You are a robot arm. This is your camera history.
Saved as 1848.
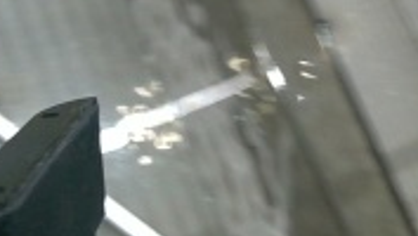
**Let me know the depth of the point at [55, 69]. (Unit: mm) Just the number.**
218

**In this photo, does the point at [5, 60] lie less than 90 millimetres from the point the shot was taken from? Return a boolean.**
False

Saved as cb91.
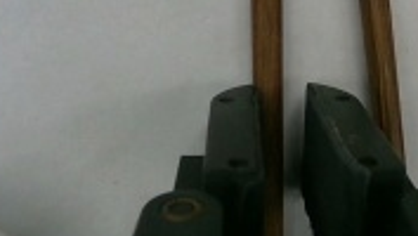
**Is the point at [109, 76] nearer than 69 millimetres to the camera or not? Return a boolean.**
False

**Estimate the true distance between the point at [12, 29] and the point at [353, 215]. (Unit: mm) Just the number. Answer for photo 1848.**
157

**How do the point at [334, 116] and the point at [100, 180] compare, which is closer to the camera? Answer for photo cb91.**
point at [334, 116]

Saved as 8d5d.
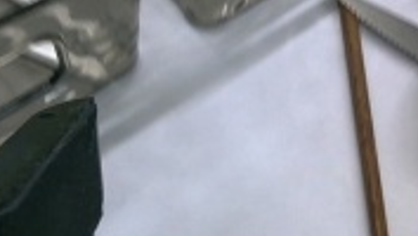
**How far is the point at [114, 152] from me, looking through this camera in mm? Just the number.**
201

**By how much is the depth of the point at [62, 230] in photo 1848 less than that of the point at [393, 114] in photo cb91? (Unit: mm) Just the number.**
24

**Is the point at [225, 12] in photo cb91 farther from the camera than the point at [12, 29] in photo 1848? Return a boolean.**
False

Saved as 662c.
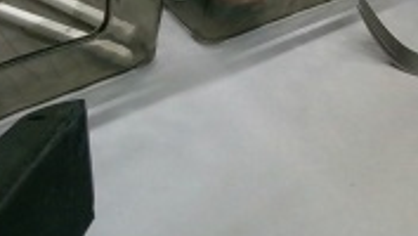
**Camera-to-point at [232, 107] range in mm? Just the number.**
254

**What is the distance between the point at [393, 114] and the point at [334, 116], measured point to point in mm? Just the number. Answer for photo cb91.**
31

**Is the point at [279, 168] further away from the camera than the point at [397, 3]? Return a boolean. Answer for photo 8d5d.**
False

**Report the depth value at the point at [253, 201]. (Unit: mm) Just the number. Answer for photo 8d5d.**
201

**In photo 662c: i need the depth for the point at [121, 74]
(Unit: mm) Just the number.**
255

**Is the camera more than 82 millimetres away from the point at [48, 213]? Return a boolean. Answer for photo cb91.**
True

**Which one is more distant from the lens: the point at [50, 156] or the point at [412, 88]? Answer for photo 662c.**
point at [412, 88]

